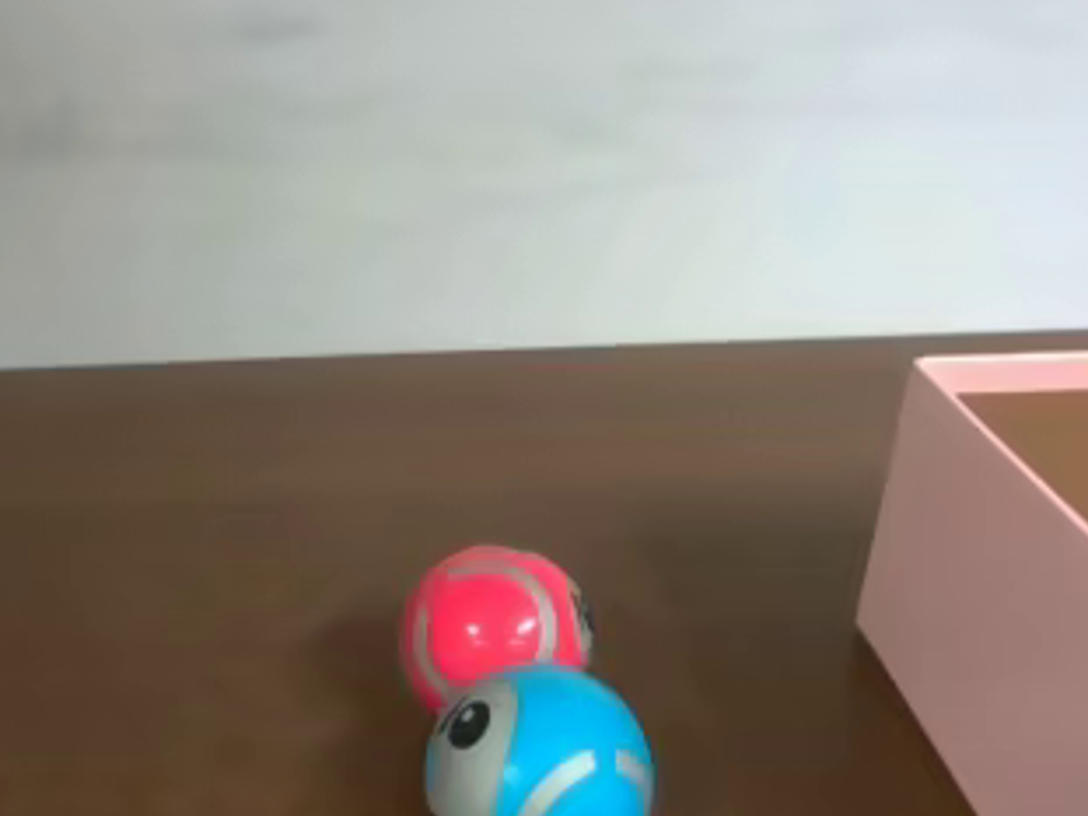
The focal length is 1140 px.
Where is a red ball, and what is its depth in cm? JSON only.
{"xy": [498, 618], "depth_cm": 32.8}
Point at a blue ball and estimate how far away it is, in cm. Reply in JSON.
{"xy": [537, 761], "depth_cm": 27.6}
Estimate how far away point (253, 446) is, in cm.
53.6
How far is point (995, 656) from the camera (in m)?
0.305
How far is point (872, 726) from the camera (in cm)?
35.7
